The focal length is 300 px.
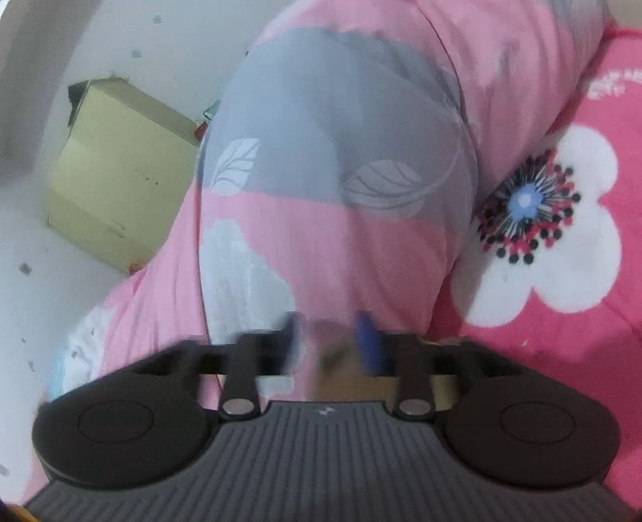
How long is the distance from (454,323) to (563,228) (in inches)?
4.82

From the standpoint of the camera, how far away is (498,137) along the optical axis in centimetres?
18.9

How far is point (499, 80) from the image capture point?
159 millimetres

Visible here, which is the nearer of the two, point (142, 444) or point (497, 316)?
point (142, 444)

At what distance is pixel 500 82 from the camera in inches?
6.28

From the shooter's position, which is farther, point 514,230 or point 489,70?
point 514,230

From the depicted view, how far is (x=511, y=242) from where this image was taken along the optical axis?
216 millimetres

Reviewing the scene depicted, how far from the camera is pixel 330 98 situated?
0.149m

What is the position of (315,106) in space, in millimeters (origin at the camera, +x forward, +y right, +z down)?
(150, -7, -93)

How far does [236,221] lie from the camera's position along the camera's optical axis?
0.168 metres

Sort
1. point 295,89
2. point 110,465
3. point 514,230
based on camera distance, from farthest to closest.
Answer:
point 514,230 → point 295,89 → point 110,465

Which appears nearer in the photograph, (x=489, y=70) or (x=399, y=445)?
(x=399, y=445)

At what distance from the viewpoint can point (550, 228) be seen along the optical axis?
188 mm

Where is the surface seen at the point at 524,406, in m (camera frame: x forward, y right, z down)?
(0.054, 0.046, 0.032)

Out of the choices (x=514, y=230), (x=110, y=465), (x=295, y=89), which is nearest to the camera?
(x=110, y=465)

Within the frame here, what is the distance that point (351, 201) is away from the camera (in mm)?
159

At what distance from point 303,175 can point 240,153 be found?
0.045 metres

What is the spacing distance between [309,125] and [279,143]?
0.020 meters

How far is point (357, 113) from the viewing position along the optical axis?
151mm

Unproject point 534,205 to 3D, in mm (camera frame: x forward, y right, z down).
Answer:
(206, 176, -55)

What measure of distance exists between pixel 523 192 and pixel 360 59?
0.178m

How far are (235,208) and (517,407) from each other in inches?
6.55

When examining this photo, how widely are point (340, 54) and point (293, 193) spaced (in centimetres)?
9.2
